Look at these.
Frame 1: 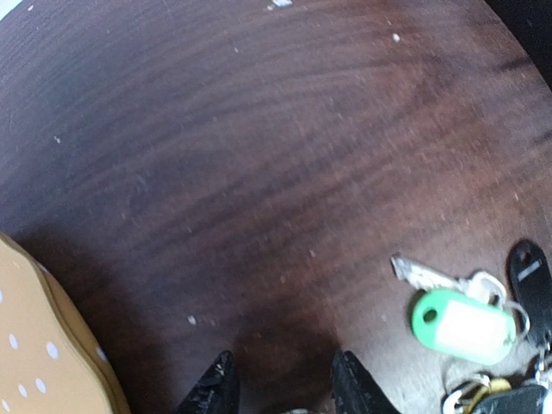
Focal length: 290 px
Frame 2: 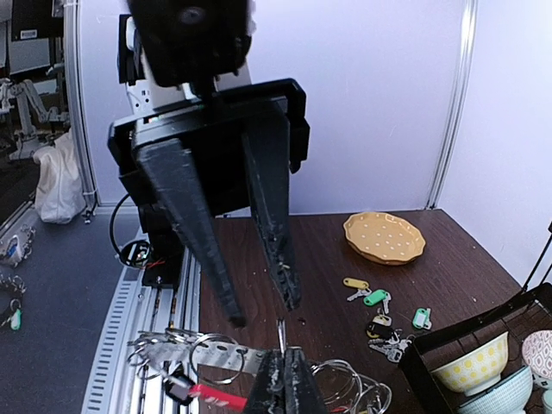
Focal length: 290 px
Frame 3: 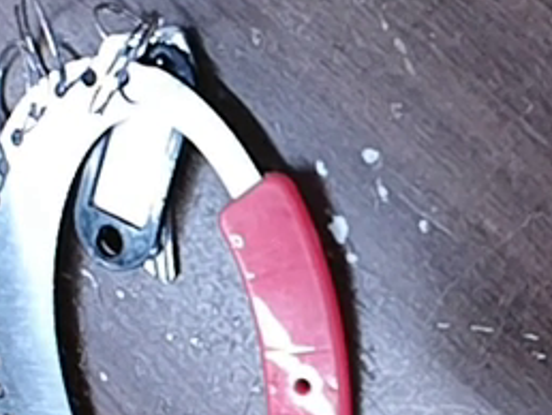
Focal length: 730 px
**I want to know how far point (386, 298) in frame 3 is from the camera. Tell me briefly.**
Somewhere near 13.8 cm.

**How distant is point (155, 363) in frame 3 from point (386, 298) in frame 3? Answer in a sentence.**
My estimate is 5.5 cm.

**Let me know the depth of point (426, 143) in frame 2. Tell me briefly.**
Depth: 78.0 cm.

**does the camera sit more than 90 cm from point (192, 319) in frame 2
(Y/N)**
N

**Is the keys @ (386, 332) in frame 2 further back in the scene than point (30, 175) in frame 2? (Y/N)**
N

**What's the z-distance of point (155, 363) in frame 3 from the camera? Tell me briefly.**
Around 15.9 cm.

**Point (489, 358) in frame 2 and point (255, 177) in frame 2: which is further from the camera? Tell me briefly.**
Probably point (489, 358) in frame 2.

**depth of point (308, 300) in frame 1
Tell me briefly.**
Estimated at 9.7 cm.

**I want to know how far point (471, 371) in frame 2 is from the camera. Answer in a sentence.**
It's about 25.7 cm away.

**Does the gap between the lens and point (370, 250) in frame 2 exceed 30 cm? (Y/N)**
Y

